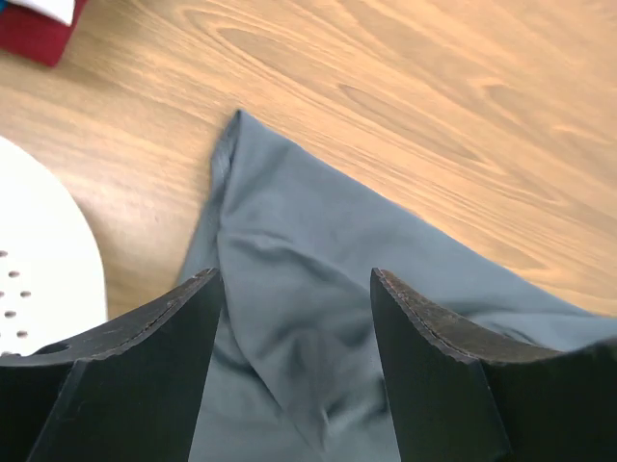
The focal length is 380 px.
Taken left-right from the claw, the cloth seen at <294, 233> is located 0.5 centimetres left.
